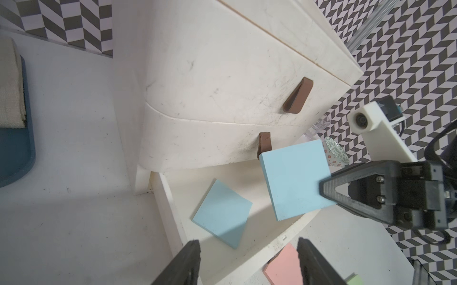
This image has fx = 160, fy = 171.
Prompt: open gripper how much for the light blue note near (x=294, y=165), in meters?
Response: Just about 0.079m.

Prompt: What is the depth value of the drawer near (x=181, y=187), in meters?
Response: Somewhere near 0.257m.

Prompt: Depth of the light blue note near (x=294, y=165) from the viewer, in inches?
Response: Roughly 8.0in.

